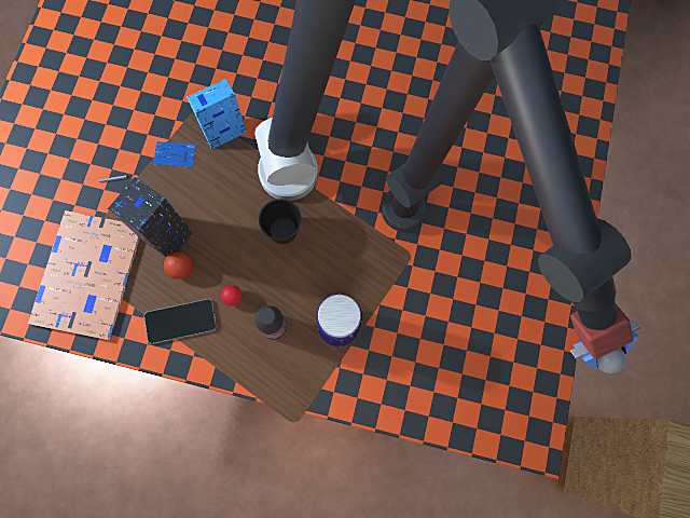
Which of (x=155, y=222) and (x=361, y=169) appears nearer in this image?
(x=155, y=222)

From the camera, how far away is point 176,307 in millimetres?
1212

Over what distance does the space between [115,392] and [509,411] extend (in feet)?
4.65

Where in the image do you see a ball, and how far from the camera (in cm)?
(612,362), 85.2 cm

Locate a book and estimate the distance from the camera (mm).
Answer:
[85,276], 1218 mm

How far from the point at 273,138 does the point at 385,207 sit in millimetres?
289

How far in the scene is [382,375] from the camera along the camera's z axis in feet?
3.93

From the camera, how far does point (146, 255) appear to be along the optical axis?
4.084 feet

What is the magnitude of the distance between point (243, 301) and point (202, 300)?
0.272ft

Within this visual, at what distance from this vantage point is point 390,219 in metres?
1.24

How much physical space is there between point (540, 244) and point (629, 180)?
124.1 cm

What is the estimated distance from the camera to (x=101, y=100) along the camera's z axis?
132.8 centimetres

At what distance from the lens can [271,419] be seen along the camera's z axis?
2035 mm

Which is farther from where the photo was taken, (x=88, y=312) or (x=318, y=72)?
(x=88, y=312)

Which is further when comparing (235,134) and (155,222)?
(235,134)

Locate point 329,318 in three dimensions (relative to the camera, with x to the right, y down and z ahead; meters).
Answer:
(-0.028, 0.108, 1.077)

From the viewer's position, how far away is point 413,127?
1330 millimetres

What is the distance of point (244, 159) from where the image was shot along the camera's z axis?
4.272ft

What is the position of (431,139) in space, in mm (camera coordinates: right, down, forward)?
(127, -174, 867)

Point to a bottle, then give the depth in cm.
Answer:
[271, 322], 107.6 cm

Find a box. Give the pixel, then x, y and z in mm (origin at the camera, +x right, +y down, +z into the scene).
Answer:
[150, 217], at (-342, -73, 1043)
